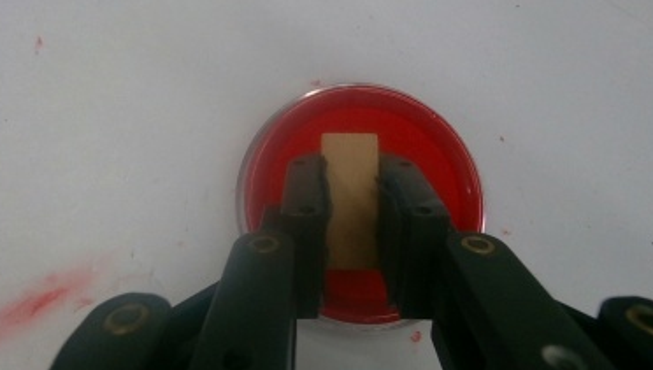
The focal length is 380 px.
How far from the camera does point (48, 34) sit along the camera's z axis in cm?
13.2

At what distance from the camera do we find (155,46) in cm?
13.7

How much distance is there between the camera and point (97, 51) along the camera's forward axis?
0.133 metres

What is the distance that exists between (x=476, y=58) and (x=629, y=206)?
81 mm

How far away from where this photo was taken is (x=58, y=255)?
11.8 cm

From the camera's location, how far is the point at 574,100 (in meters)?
0.155

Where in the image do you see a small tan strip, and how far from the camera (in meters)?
[350, 170], 0.100 meters

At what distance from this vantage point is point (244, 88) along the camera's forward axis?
138 millimetres

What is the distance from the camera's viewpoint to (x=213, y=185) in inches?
5.07

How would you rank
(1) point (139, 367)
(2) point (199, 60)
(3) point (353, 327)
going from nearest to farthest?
(1) point (139, 367), (3) point (353, 327), (2) point (199, 60)

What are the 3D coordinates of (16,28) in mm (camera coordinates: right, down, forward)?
(-111, -56, 131)

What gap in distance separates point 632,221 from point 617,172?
0.019 metres

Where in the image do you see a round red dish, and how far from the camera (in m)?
(353, 111), 0.127 m

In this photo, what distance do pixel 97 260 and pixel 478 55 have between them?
15.8cm

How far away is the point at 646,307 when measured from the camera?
0.063 m

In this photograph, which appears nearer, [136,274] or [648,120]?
[136,274]

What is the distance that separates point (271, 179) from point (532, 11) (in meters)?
0.135

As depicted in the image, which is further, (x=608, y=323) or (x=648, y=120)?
(x=648, y=120)

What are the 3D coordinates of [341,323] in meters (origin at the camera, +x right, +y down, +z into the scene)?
(0.004, 0.041, 0.113)
